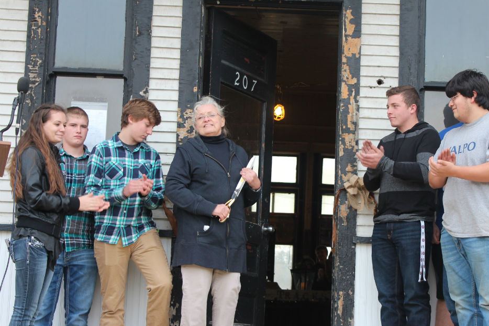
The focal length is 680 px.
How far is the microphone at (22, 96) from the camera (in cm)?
423.8
